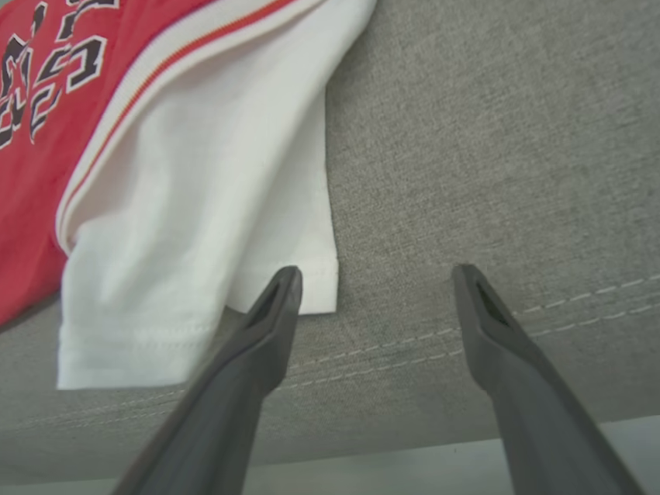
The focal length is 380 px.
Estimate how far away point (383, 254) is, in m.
0.116
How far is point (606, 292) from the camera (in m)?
0.099
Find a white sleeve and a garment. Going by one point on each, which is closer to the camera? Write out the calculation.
White sleeve: at (202, 207), depth ≈ 11.5 cm
Garment: at (95, 40), depth ≈ 16.3 cm
Compare the depths: 11.5 < 16.3
Closer to the camera: white sleeve
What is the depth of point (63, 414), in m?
0.190
